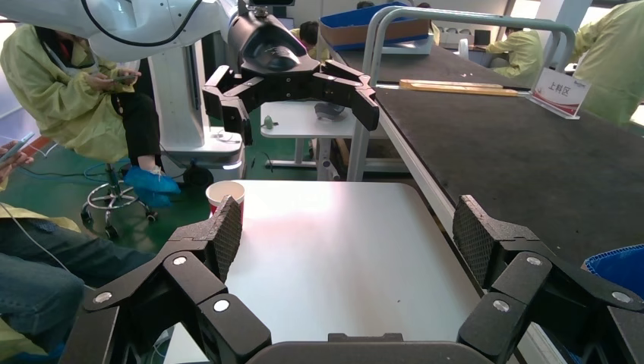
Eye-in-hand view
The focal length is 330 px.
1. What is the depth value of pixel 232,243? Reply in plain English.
The z-distance from the camera to pixel 232,243 is 13.4cm.
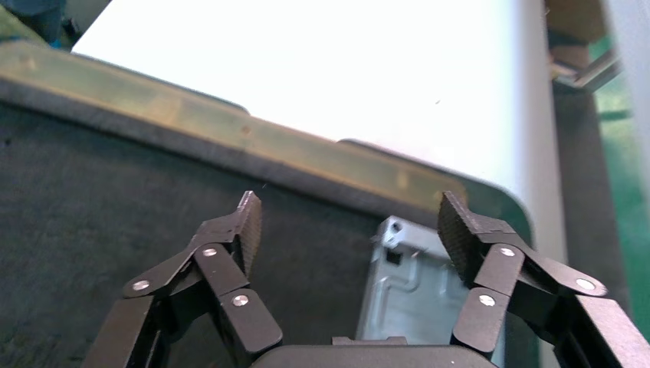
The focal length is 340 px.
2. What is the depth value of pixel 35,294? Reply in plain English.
The z-distance from the camera to pixel 35,294 is 20.9cm.
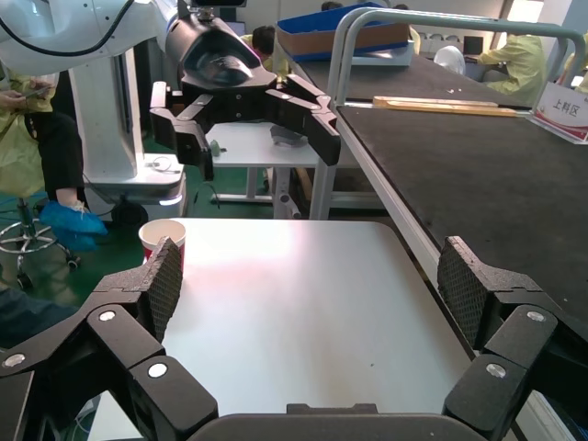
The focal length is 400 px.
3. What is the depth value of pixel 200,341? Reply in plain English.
The z-distance from the camera to pixel 200,341 is 63.9cm.
